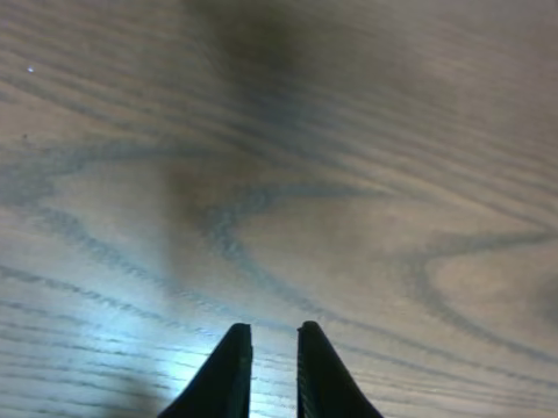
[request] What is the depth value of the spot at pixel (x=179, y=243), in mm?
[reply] Its depth is about 184 mm.
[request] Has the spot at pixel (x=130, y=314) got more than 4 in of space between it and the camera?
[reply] Yes
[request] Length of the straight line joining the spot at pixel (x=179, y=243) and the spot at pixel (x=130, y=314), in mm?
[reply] That's roughly 41 mm.
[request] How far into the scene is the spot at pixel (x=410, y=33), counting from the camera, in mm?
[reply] Estimated at 212 mm.
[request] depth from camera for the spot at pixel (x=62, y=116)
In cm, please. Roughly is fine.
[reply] Close to 17 cm.
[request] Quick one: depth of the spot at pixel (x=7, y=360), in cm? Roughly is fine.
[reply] Roughly 17 cm from the viewpoint.
